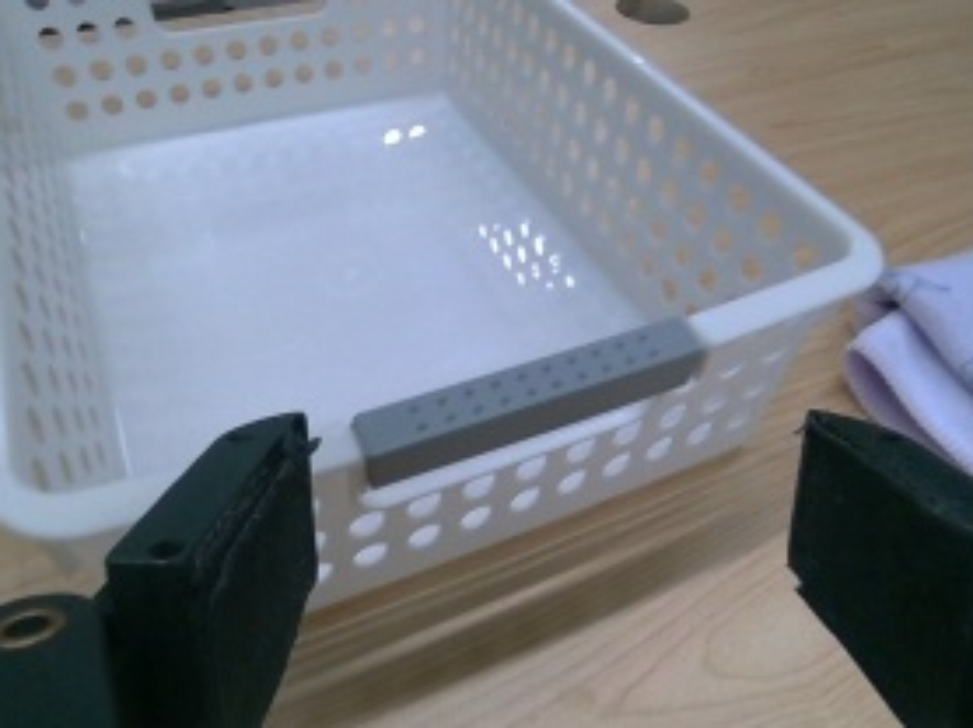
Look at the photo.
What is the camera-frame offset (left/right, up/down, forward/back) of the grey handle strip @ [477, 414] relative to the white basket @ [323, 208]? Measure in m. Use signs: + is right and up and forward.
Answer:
(+0.067, -0.092, -0.182)
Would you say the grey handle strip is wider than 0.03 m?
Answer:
Nope.
